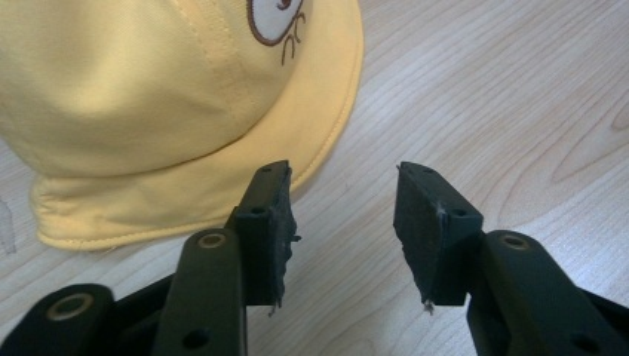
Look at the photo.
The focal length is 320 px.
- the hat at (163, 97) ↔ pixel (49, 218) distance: 0.088 metres
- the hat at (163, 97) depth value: 0.111 metres
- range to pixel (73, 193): 0.138 metres
